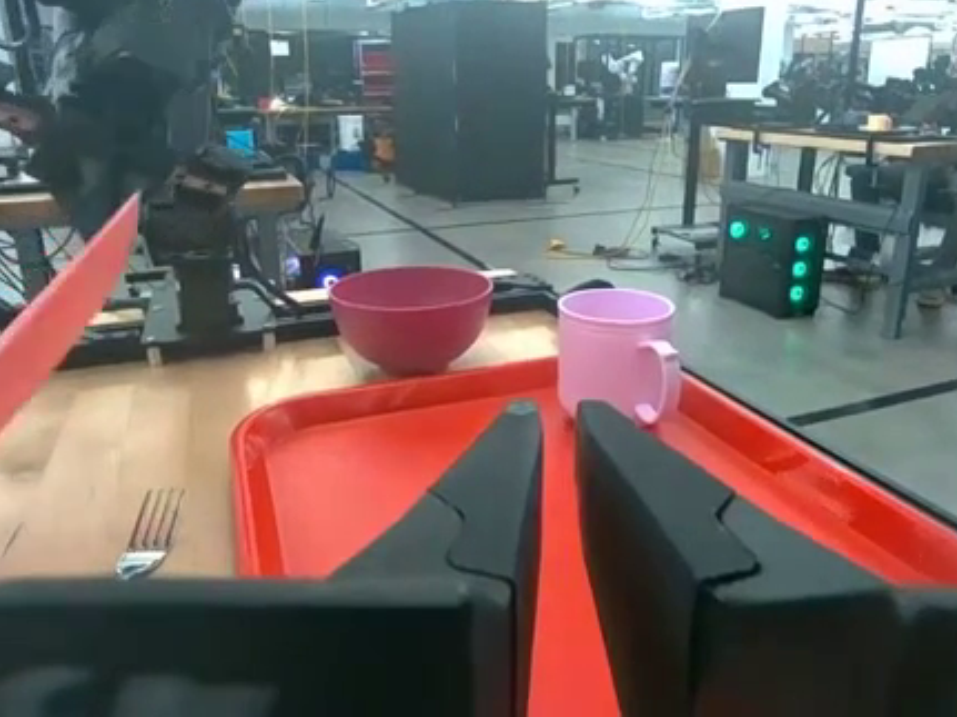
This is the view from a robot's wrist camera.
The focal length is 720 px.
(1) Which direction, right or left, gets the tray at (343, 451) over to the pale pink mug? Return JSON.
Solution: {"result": "right"}
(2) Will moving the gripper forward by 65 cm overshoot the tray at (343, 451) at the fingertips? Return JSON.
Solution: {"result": true}
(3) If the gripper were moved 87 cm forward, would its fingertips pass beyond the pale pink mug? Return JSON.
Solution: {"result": true}
